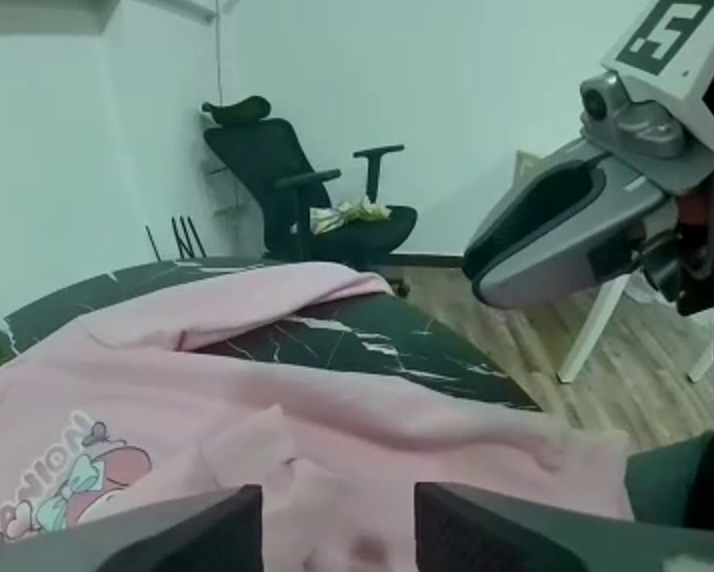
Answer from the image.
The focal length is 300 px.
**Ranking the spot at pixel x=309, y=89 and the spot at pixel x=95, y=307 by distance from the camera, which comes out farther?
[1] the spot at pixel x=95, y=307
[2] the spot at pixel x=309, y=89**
2

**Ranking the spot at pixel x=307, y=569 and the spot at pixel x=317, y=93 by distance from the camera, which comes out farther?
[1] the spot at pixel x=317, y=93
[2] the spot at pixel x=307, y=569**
1

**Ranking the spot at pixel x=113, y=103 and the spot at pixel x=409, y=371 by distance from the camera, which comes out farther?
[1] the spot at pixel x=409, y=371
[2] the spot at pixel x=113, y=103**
2

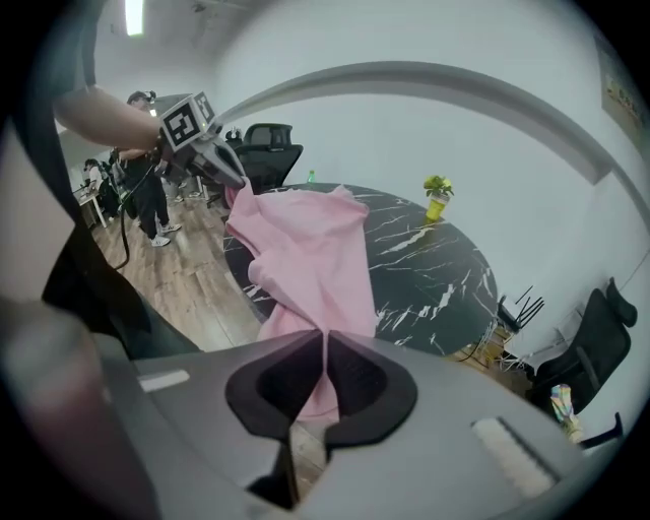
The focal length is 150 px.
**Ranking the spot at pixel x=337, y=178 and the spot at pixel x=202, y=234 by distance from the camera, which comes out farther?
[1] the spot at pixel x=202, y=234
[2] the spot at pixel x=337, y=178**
1

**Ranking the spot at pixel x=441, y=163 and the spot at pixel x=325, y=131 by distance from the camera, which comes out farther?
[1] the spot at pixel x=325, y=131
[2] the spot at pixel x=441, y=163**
1

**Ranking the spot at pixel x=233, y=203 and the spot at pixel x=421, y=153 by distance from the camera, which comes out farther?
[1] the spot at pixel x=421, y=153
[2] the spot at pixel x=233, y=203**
1

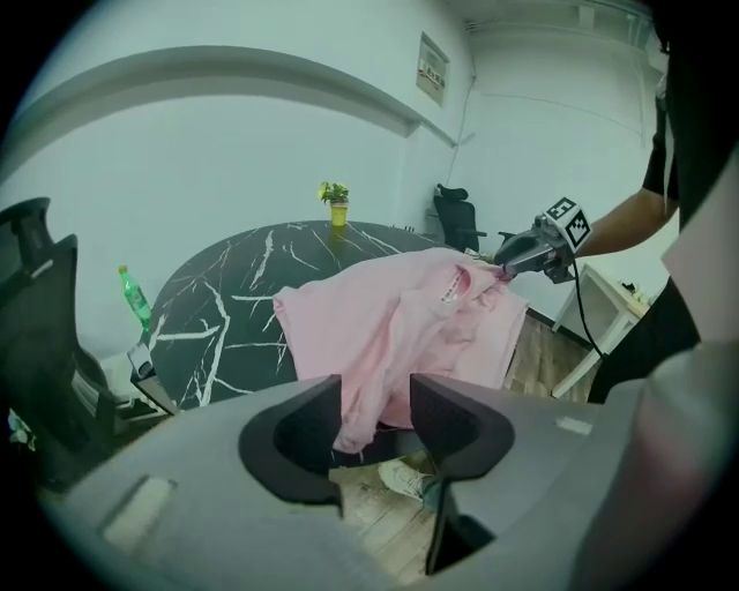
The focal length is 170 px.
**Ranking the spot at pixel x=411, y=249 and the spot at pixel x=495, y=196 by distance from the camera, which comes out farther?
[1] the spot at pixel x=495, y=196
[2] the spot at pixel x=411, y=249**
1

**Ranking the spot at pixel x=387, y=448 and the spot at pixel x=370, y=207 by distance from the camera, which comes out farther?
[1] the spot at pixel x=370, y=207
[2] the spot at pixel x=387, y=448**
1

